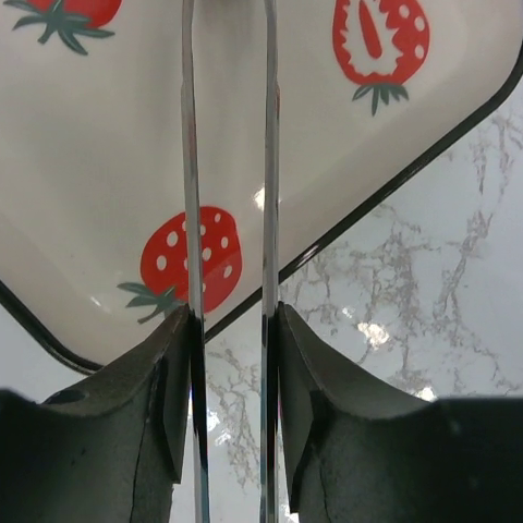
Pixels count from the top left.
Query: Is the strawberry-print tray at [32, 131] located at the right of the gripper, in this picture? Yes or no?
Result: No.
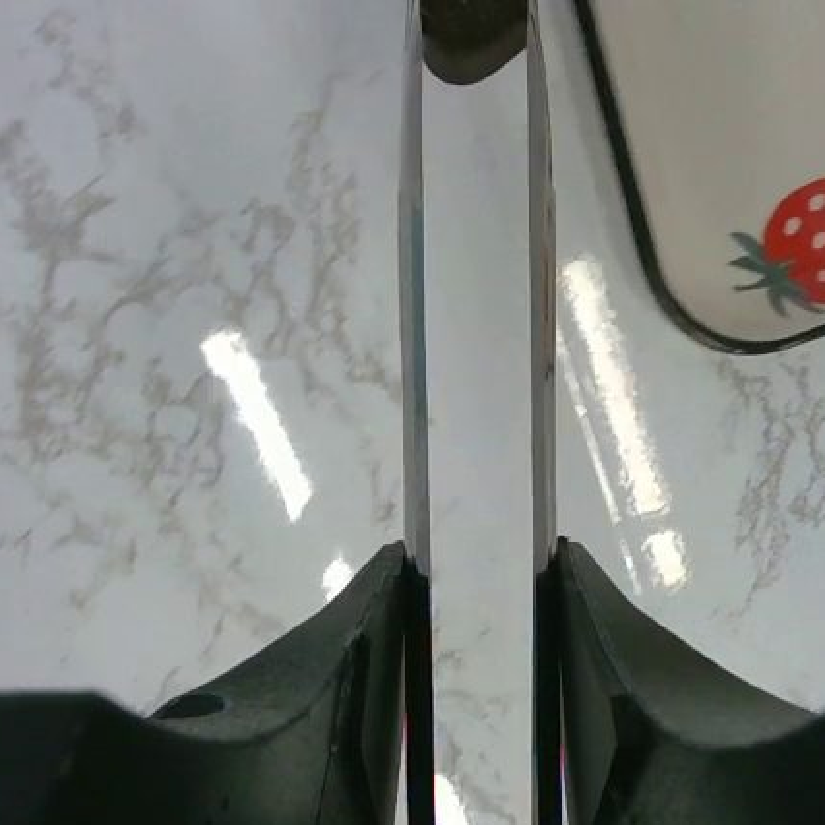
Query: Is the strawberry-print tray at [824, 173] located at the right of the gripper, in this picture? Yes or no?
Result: Yes.
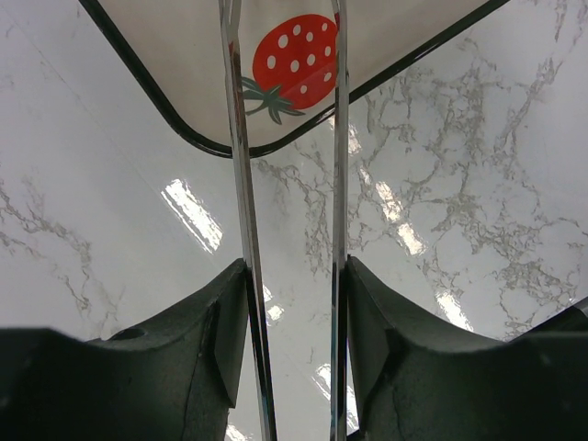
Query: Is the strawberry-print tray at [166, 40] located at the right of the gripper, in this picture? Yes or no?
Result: No.
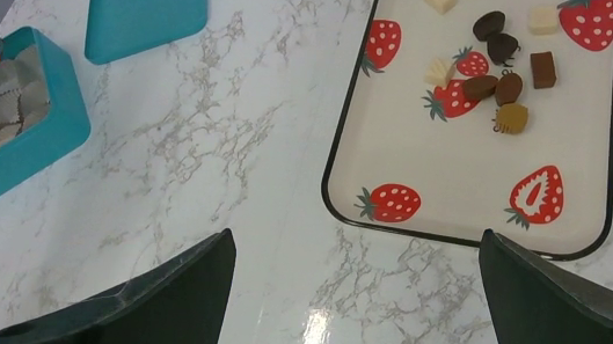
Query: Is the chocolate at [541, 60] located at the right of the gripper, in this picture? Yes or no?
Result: Yes.
